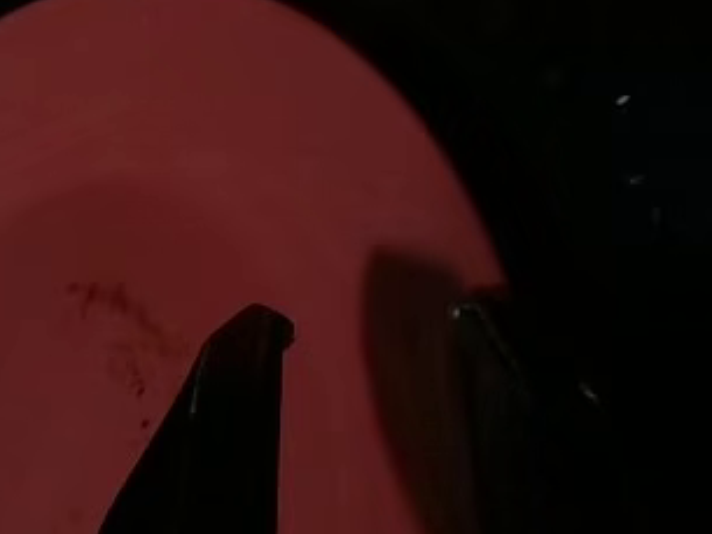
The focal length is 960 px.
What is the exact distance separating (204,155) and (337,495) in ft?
0.206

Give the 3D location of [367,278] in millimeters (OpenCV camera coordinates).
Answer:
(1, 1, 131)

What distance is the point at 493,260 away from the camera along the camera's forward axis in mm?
117

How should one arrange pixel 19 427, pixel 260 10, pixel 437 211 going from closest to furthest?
pixel 437 211, pixel 260 10, pixel 19 427

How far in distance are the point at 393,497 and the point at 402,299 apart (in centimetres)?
2.5

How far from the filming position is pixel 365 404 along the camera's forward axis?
0.128 meters

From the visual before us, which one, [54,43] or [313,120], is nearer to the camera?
[313,120]

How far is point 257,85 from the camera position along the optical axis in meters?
0.150

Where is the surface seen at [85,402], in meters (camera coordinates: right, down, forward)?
(-0.051, 0.025, 0.176)

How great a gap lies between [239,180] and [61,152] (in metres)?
0.053

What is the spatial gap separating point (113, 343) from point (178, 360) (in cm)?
1.8

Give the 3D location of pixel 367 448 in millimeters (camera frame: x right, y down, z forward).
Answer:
(1, 24, 127)

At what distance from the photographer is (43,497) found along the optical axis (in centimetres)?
17.7

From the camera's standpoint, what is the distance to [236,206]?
0.506ft

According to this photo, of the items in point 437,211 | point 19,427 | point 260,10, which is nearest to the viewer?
point 437,211

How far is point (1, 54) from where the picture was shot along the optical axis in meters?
0.194

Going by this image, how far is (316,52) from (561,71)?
0.039 metres

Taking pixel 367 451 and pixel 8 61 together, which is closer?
pixel 367 451

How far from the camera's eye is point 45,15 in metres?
0.186

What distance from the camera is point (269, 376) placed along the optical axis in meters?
0.099

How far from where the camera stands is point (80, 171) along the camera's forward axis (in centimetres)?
18.3

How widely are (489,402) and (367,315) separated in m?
0.038
